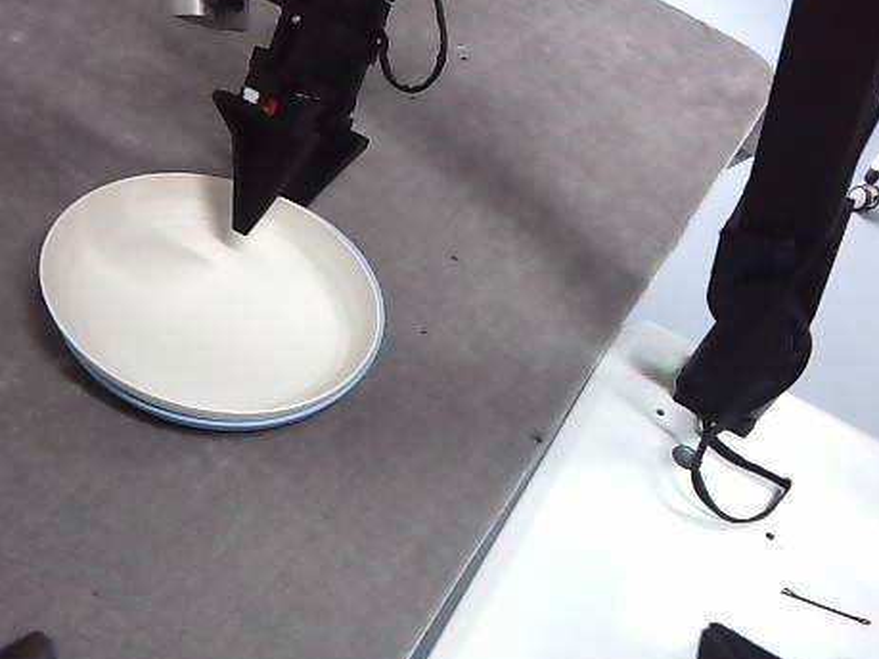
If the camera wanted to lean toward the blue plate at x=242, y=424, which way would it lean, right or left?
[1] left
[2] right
1
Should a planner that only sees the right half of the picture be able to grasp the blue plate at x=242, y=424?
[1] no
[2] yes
1
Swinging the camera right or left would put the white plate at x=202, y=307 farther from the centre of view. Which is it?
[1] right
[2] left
1
